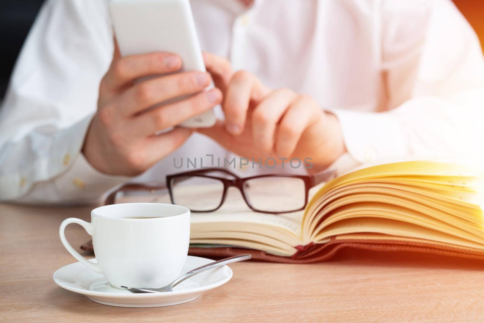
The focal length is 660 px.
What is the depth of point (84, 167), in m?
0.84
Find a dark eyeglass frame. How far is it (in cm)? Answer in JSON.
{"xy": [226, 185], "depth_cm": 66.2}
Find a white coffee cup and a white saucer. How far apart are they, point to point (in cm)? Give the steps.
White coffee cup: at (136, 243), depth ≈ 46.9 cm
White saucer: at (129, 299), depth ≈ 46.2 cm
Offset across the image ≈ 3.9 cm
Depth offset = 46.9 - 46.2 = 0.7 cm
Distance = sqrt(offset across the image^2 + depth offset^2) = sqrt(3.9^2 + 0.7^2) = 4.0 cm
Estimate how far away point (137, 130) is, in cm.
72.8
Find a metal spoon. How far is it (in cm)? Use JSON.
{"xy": [190, 274], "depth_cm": 49.4}
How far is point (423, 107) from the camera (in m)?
0.92
